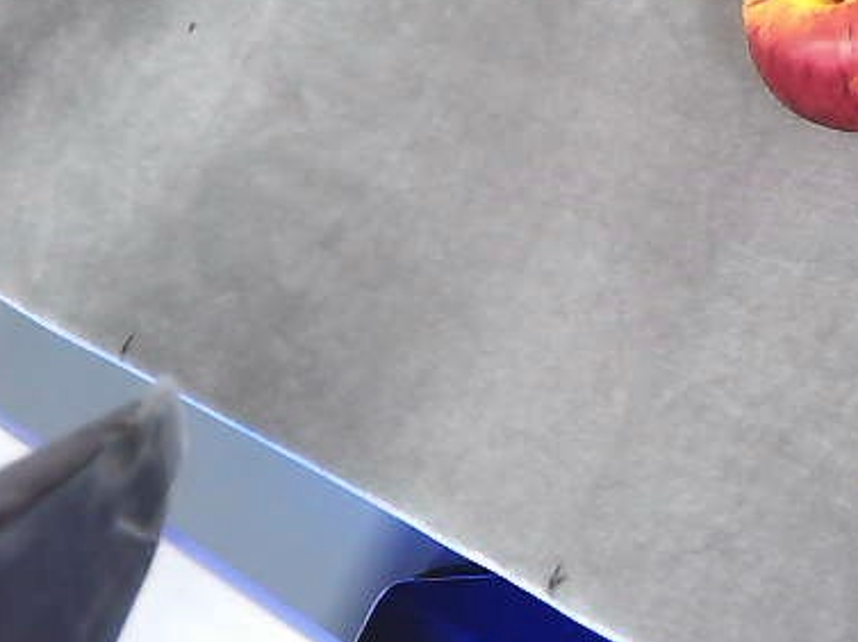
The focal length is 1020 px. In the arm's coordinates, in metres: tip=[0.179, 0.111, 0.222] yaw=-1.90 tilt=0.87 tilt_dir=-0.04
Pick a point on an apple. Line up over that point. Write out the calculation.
Apple: at (856, 12)
Spot straight below the gripper: (757, 597)
Offset right in the image ≈ 0.053 m
Offset up in the image ≈ 0.159 m
Image right, in the arm's axes = (cos(yaw), sin(yaw)) = (cos(-1.90), sin(-1.90)) = (-0.323, -0.946)
Image up, in the arm's axes = (-sin(yaw), cos(yaw)) = (0.946, -0.323)
Move = offset right × image right + offset up × image up = 0.053 × (-0.323, -0.946) + 0.159 × (0.946, -0.323) = (0.133, -0.101) m
Goal = tip + move = (0.179, 0.111) + (0.133, -0.101) = (0.312, 0.010) m
Distance to move = √(0.133² + (-0.101)²) = 0.167 m
Lined up before the move (within 0.02 m)? 0.167 ≥ 0.02, so no
